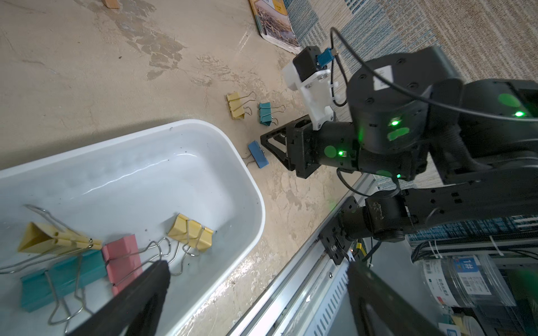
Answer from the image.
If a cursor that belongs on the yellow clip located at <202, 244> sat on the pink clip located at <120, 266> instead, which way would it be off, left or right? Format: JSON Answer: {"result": "left"}
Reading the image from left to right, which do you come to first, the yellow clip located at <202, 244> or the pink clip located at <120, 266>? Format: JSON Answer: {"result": "the pink clip"}
